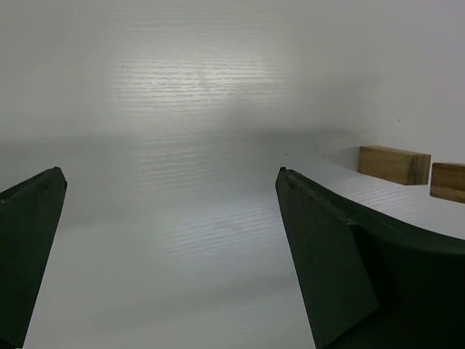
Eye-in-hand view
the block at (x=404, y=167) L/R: Right.
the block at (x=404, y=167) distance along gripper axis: 0.10 m.
